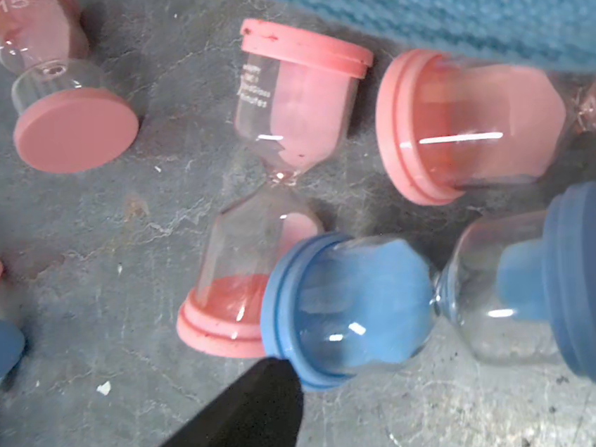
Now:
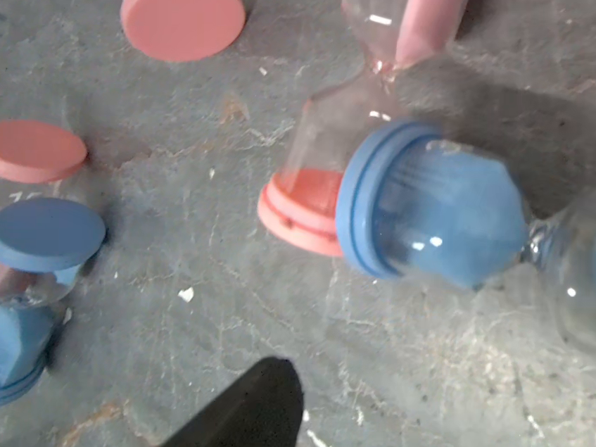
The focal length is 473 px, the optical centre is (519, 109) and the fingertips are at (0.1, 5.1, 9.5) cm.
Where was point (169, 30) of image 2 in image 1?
[66, 145]
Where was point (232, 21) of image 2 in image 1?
[127, 129]
